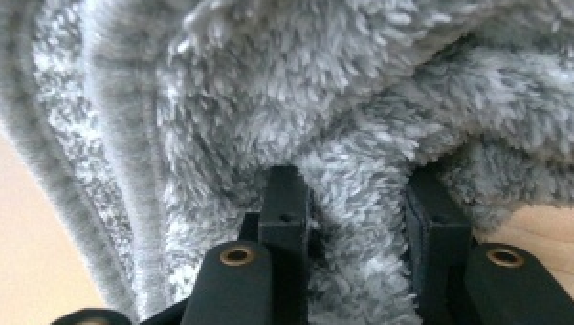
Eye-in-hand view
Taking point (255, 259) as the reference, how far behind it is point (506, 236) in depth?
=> about 8.2 cm
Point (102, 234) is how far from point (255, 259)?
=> about 7.2 cm
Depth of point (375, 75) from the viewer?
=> about 7.7 cm
